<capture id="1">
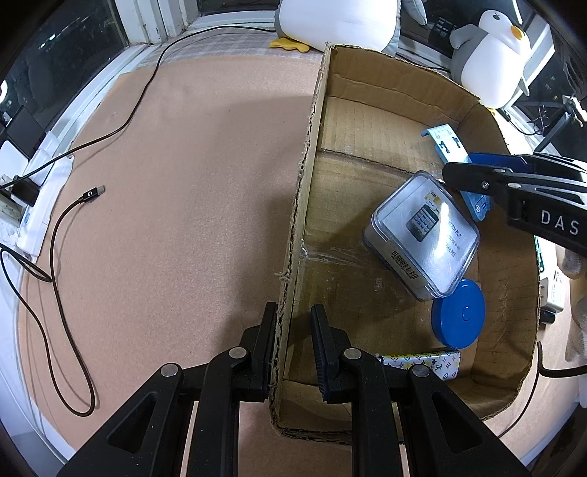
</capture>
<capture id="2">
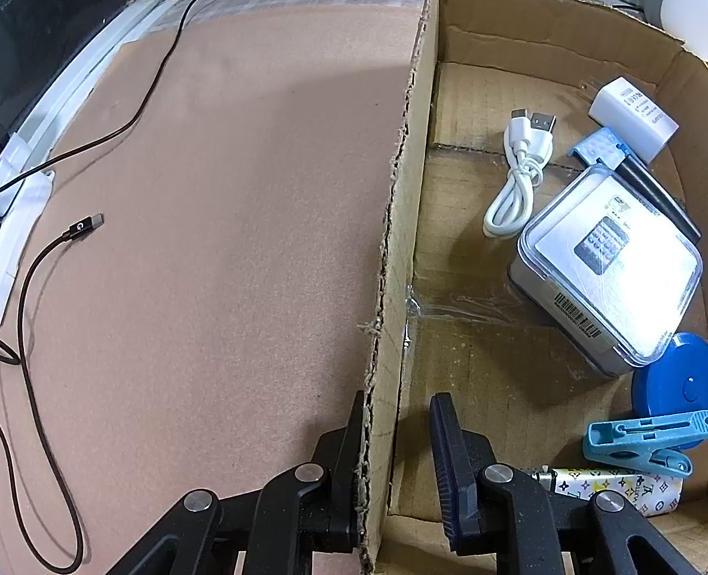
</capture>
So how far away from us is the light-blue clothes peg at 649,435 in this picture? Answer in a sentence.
The camera is separated from the light-blue clothes peg at 649,435 by 90 mm.
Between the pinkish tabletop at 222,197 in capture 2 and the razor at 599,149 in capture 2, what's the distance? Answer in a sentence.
The actual distance between the pinkish tabletop at 222,197 in capture 2 and the razor at 599,149 in capture 2 is close to 194 mm.
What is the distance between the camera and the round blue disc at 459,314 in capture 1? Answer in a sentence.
The picture puts the round blue disc at 459,314 in capture 1 at a depth of 118 mm.
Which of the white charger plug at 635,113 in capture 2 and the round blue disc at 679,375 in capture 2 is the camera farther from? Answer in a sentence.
In terms of distance to the camera, between the white charger plug at 635,113 in capture 2 and the round blue disc at 679,375 in capture 2 the larger belongs to the white charger plug.
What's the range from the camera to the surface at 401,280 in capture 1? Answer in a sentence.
The surface at 401,280 in capture 1 appears at a camera distance of 134 mm.
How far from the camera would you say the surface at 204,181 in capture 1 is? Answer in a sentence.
The surface at 204,181 in capture 1 has a depth from the camera of 157 mm.
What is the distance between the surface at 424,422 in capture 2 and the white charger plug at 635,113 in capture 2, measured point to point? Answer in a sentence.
Measured in 3D, the distance from the surface at 424,422 in capture 2 to the white charger plug at 635,113 in capture 2 is 191 mm.
